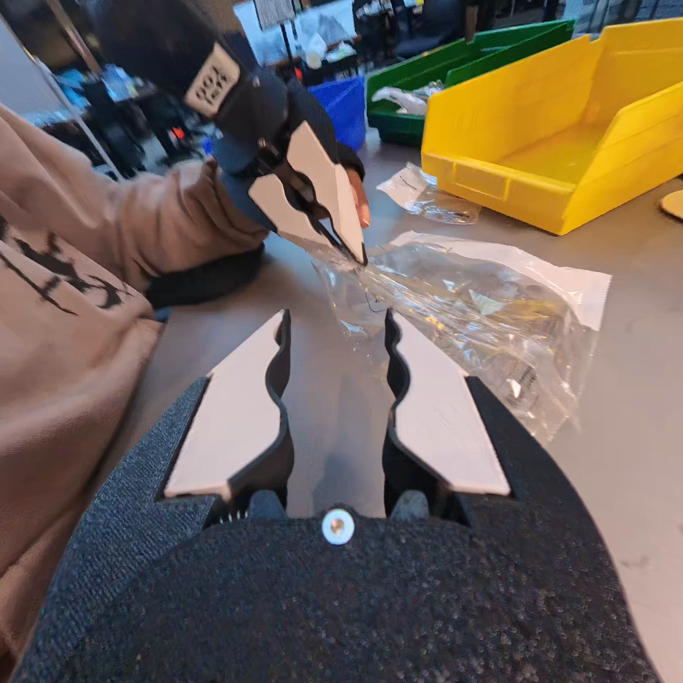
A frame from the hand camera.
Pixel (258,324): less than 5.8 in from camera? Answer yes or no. No.
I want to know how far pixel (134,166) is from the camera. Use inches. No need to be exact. Depth: 119 in.
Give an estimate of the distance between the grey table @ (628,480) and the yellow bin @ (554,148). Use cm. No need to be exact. My estimate is 45 cm.
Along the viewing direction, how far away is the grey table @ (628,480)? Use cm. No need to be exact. 14 cm or so.
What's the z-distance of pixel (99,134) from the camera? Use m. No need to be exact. 2.68 m or so.
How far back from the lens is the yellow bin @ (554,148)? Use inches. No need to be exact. 16 in or so.
